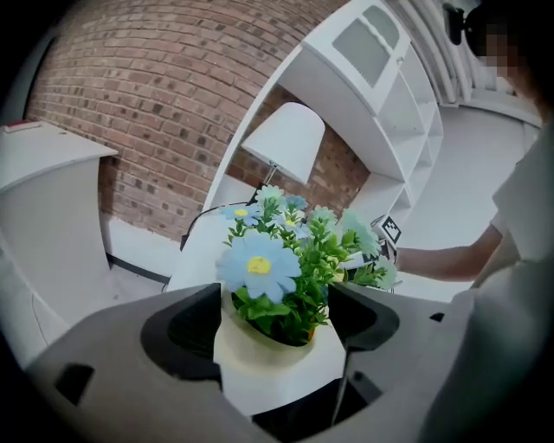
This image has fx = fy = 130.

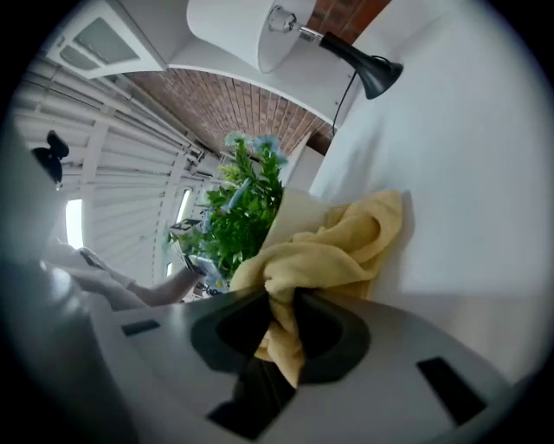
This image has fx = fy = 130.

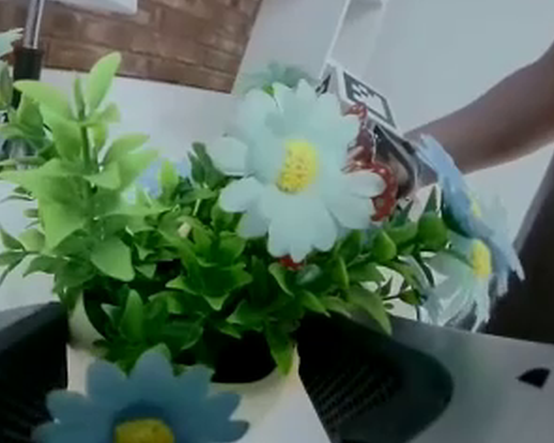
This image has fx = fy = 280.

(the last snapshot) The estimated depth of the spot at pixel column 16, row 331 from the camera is 5.0 cm.
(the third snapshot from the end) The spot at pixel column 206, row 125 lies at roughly 43.6 cm from the camera.
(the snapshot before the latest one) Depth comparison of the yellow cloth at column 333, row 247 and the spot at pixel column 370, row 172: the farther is the spot at pixel column 370, row 172.
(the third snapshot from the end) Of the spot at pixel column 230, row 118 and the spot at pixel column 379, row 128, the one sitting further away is the spot at pixel column 230, row 118.
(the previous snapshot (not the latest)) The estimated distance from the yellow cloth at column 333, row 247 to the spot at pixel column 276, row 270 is 4.8 cm.
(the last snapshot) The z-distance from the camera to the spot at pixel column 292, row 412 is 18.8 cm.
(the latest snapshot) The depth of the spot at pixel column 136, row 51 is 49.3 cm.
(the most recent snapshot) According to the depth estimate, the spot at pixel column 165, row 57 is 56.5 cm from the camera.
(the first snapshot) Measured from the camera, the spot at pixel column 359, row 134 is 43.1 cm away.
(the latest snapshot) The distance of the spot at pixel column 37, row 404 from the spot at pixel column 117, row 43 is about 63.1 cm.
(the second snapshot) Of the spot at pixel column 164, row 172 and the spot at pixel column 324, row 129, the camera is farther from the spot at pixel column 164, row 172.
